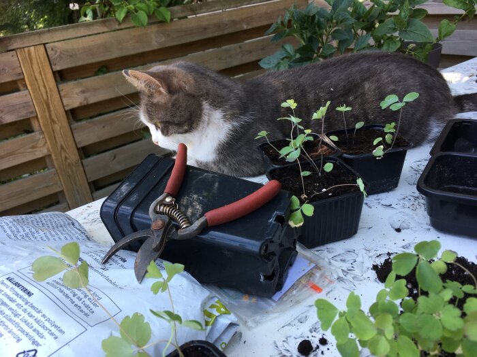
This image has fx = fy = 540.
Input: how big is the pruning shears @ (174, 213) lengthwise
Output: about 0.195m
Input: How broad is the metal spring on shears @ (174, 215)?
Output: about 0.013m
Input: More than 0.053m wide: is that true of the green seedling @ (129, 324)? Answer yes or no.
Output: yes
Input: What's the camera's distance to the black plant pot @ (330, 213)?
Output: about 0.611m
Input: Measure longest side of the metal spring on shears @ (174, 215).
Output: about 0.037m
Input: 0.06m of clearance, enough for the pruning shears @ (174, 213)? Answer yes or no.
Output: no
